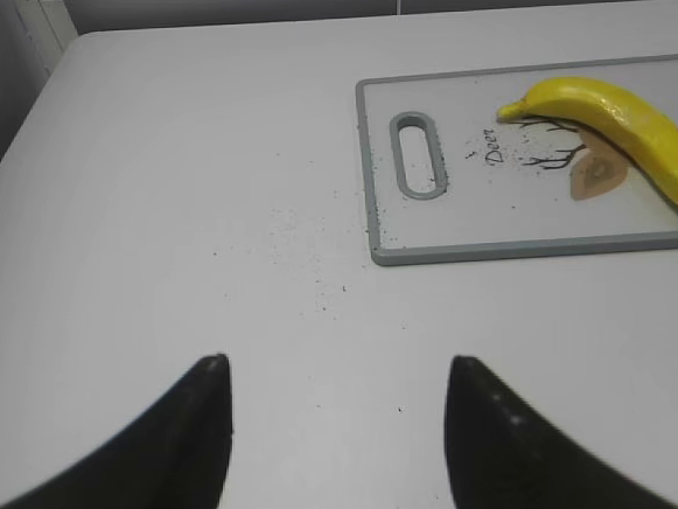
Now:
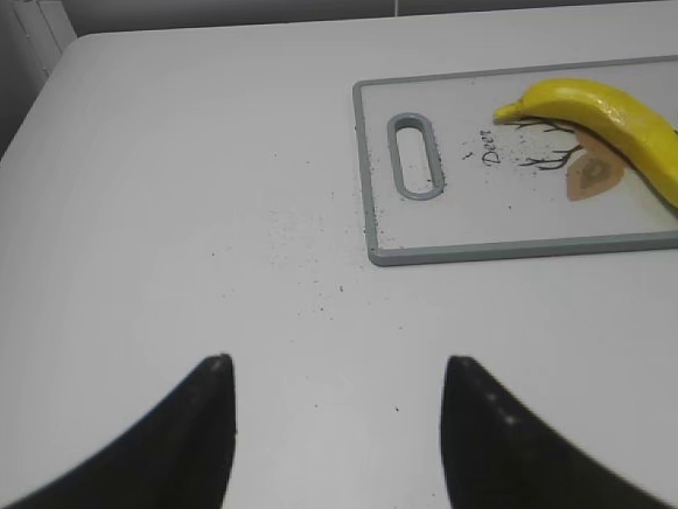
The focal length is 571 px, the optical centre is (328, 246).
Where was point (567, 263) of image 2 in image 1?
[571, 263]
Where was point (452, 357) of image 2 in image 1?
[456, 358]
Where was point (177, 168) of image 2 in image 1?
[179, 167]
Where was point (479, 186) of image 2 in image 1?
[482, 185]
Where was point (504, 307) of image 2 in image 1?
[507, 307]
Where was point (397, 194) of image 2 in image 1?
[399, 193]
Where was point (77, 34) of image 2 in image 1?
[79, 32]
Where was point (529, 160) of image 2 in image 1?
[532, 159]
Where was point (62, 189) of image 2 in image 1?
[63, 188]
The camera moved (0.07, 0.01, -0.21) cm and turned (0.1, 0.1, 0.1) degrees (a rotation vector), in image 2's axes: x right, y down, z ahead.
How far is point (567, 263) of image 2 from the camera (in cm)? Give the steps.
Same point in image 1: (571, 263)
Lens distortion: small
Corrected for the turn = (571, 263) rotated by (-0.1, -0.1, -0.1) degrees = (570, 264)
Shift in x = 570 − 567 = 3 px, too small to triangulate
Estimated depth ≈ 41.2 cm
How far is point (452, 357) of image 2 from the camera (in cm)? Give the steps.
Same point in image 1: (456, 358)
Lens distortion: small
Corrected for the turn = (456, 358) rotated by (-0.1, -0.1, -0.1) degrees = (455, 359)
Shift in x = 455 − 452 = 3 px, too small to triangulate
Estimated depth ≈ 36.2 cm
